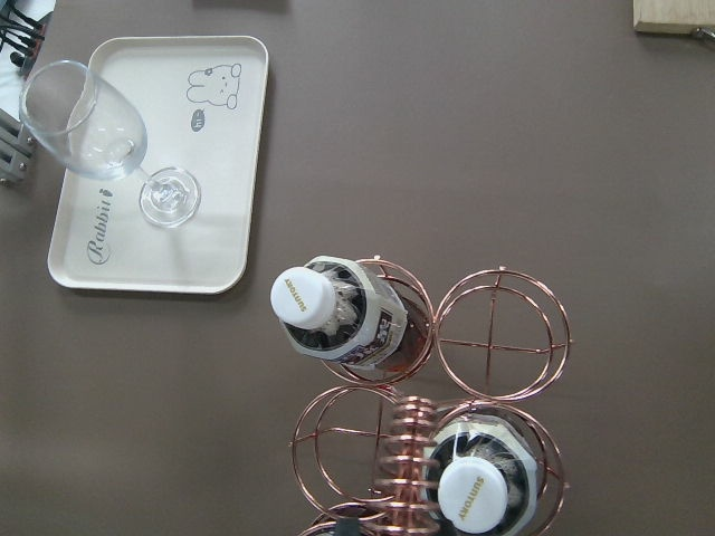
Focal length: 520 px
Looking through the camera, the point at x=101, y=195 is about 58.8 centimetres away.
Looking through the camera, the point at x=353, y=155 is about 57.5 centimetres away.
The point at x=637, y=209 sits 53.0 centimetres from the camera.
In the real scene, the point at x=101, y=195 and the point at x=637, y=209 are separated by 57.9 centimetres, point to point.
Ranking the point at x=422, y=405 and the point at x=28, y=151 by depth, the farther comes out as the point at x=28, y=151.
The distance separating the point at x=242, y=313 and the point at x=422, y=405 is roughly 25.6 centimetres.
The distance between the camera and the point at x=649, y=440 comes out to 47.6 centimetres.
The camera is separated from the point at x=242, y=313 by 54.2 centimetres.
